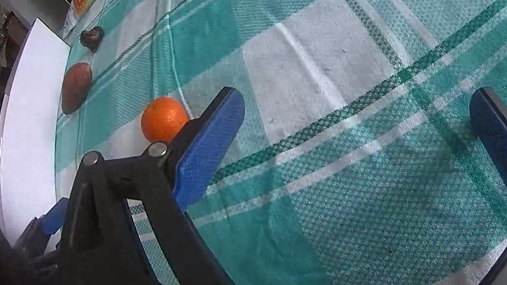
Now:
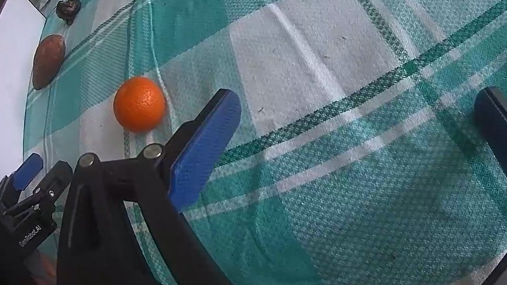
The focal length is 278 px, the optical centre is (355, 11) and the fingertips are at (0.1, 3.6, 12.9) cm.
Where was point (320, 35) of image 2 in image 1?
[323, 49]
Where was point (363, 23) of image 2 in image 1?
[361, 35]
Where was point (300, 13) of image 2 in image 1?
[304, 29]
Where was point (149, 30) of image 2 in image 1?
[170, 54]
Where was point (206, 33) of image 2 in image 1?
[222, 53]
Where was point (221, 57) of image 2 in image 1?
[236, 74]
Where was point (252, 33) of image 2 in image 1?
[262, 51]
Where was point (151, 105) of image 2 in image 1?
[175, 122]
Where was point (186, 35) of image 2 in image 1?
[204, 56]
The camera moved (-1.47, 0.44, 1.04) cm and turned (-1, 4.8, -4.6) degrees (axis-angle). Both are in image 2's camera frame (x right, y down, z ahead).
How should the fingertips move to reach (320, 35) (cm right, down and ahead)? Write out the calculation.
In image 1: (323, 49)
Lens distortion: small
Corrected for the turn = (323, 49) rotated by (1, -4.8, 4.6) degrees = (296, 41)
Parallax in x = 296 - 320 = -24 px
Pixels from centre = 296 - 355 = -59 px
Depth = (focal length * move right - pixels from centre * move ahead) / parallax = (278 * (-1.47) - (-59) * 1.04) / (-24) = (-408.66 - (-61.36)) / (-24) = -347.3 / (-24) = 14.5 cm
Right of the camera = (x - centre x) * depth / focal length = (320 - 355) * 14.5 / 278 = -1.8 cm
Down from the camera = (y - centre y) * depth / focal length = (35 - 11) * 14.5 / 278 = 1.3 cm
From the fingertips = (right, down, depth) - fingertips = (-1.8, 1.3, 14.5) - (0.1, 3.6, 12.9) = (-1.9, -2.3, 1.6) cm
Between the fingers? no
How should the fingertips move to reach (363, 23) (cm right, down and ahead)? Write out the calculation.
In image 1: (361, 35)
Lens distortion: small
Corrected for the turn = (361, 35) rotated by (1, -4.8, 4.6) degrees = (336, 30)
Parallax in x = 336 - 363 = -27 px
Pixels from centre = 336 - 355 = -19 px
Depth = (focal length * move right - pixels from centre * move ahead) / parallax = (278 * (-1.47) - (-19) * 1.04) / (-27) = (-408.66 - (-19.76)) / (-27) = -388.9 / (-27) = 14.4 cm
Right of the camera = (x - centre x) * depth / focal length = (363 - 355) * 14.4 / 278 = 0.4 cm
Down from the camera = (y - centre y) * depth / focal length = (23 - 11) * 14.4 / 278 = 0.6 cm
From the fingertips = (right, down, depth) - fingertips = (0.4, 0.6, 14.4) - (0.1, 3.6, 12.9) = (0.3, -3.0, 1.5) cm
Between the fingers? no
